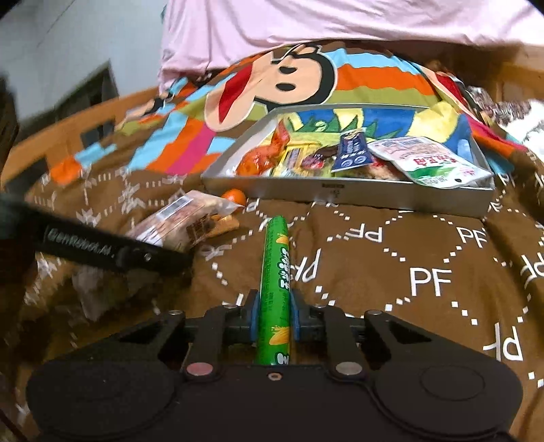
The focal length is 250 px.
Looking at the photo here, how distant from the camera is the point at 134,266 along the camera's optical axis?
0.12 metres

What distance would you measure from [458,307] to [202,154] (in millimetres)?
427

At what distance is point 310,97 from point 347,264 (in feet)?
1.43

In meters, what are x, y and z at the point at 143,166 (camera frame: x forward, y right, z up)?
(0.373, -0.220, 0.114)

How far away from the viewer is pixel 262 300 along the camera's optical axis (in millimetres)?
136

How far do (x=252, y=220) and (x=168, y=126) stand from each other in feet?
1.12

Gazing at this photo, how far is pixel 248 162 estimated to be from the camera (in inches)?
13.43

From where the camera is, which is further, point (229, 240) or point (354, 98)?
point (354, 98)

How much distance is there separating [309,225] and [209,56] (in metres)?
0.85

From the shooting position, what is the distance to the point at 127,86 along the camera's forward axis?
1117 millimetres

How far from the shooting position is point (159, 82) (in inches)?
29.75

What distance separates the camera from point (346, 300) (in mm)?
152

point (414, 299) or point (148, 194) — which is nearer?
point (414, 299)

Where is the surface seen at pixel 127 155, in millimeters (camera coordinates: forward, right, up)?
(386, -266, 141)

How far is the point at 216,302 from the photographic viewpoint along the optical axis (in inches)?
6.78

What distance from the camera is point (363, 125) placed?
1.286 ft

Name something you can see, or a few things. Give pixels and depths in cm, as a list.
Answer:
- thin green corn-stick tube (276, 272): 15.3 cm
- tray (374, 199): 23.8 cm
- soft brown bedspread (424, 272): 15.7 cm

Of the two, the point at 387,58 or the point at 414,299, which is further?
the point at 387,58
